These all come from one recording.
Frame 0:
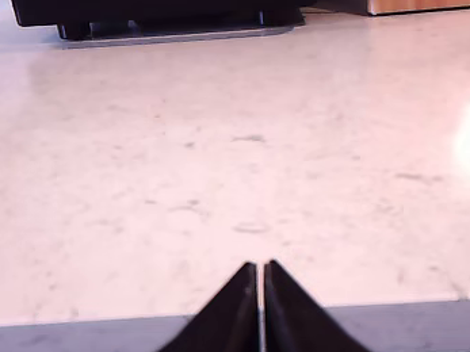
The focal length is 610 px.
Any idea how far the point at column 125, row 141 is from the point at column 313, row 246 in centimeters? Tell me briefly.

About 13.8 cm apart.

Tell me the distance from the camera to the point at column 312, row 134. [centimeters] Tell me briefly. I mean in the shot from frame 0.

About 28.9 cm from the camera.

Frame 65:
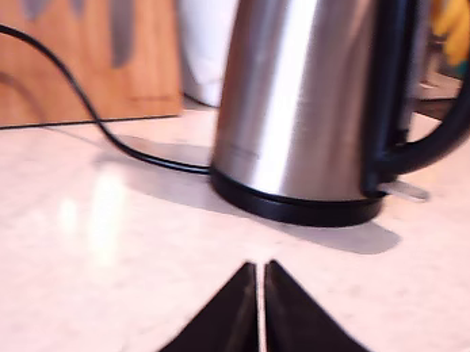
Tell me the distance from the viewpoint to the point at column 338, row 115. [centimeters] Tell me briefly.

43.2 cm, roughly.

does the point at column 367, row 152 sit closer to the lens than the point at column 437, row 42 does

Yes.

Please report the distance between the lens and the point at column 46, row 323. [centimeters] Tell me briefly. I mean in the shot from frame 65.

I'd say 31.1 cm.

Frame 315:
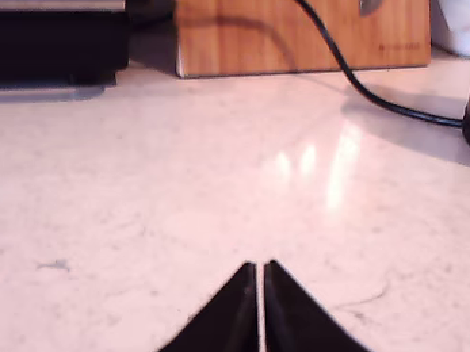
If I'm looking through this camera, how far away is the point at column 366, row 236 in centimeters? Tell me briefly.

Its depth is about 34.5 cm.

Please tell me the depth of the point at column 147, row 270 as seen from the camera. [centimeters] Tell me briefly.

30.7 cm.

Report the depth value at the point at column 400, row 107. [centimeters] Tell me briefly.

It's about 52.7 cm away.

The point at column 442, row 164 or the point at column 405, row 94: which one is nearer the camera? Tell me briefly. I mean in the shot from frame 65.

The point at column 405, row 94 is in front.

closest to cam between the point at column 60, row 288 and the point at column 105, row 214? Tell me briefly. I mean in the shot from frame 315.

the point at column 60, row 288

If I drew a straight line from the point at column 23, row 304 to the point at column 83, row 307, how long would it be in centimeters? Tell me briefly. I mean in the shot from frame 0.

Around 1.8 cm, point to point.

